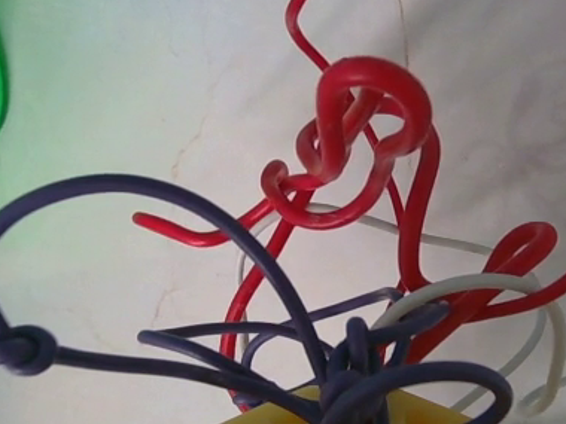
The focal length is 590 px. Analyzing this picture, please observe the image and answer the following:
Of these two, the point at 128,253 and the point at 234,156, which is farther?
the point at 128,253

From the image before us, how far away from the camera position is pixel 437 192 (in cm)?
14.0

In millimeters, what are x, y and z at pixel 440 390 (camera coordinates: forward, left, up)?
(151, -41, -47)

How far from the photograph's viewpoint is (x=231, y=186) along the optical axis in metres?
0.20

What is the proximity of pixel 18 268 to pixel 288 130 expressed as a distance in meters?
0.23

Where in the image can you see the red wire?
(404, 128)

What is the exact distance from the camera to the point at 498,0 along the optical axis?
0.401 ft

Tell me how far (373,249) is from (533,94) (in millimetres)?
59

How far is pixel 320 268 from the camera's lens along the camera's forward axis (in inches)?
6.78

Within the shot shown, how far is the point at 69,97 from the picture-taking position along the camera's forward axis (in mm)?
269

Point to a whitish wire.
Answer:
(542, 323)

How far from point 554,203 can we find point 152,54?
0.15 meters

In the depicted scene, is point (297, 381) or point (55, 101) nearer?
point (297, 381)

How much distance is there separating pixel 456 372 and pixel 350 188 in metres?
0.10

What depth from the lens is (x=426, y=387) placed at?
0.15m

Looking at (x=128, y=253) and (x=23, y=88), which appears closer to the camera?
(x=128, y=253)

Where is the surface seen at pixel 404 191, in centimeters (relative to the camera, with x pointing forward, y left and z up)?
(14.7, -3.1, 0.5)

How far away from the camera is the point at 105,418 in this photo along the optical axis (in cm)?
28.9

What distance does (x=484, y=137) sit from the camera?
12.9cm

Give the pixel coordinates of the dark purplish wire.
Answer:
[102, 197]
